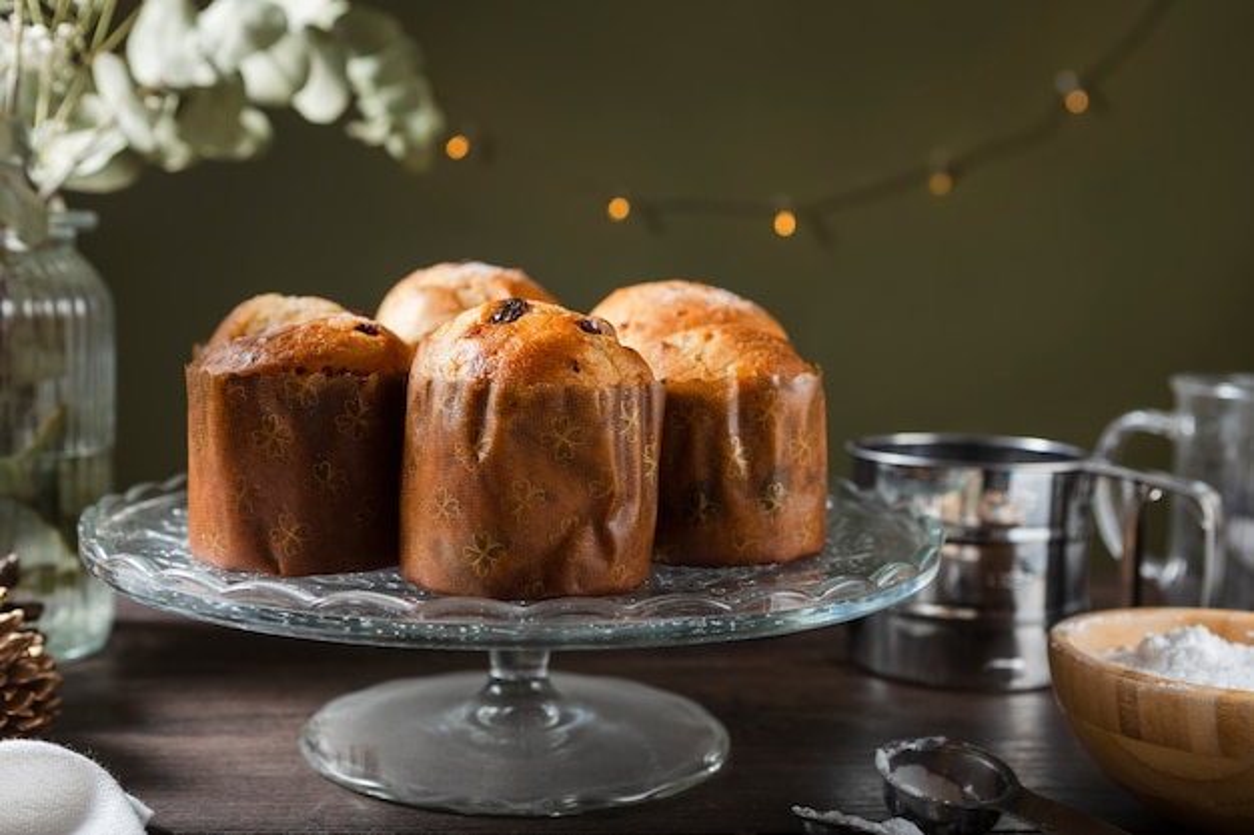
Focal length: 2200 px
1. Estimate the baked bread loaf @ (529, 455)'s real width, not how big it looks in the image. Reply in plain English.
It measures about 0.092 meters.
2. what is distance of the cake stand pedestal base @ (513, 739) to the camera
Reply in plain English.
About 0.752 meters from the camera.
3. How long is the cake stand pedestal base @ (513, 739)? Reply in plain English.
It's 0.144 meters long.
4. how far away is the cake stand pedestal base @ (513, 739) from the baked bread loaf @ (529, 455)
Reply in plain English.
Close to 0.121 meters.
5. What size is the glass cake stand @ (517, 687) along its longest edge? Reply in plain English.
Somewhere around 0.274 meters.
